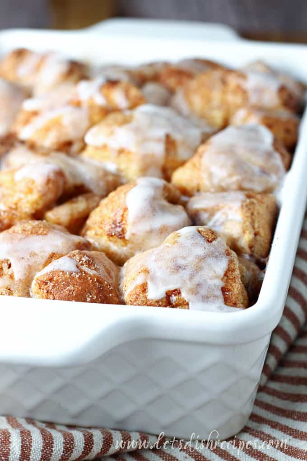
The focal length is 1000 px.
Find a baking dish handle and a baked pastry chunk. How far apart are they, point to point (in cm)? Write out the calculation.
Baking dish handle: at (165, 28), depth: about 70.7 cm
Baked pastry chunk: at (72, 112), depth: about 53.5 cm
Gap in the image plane: about 9.4 cm
Depth gap = 70.7 - 53.5 = 17.2 cm
Straight-line distance = sqrt(gap in the image plane^2 + depth gap^2) = sqrt(9.4^2 + 17.2^2) = 19.6 cm
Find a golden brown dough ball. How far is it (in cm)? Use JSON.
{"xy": [231, 94], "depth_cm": 56.5}
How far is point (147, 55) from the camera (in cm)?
63.3
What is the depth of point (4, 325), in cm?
39.6
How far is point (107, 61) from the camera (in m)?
0.634
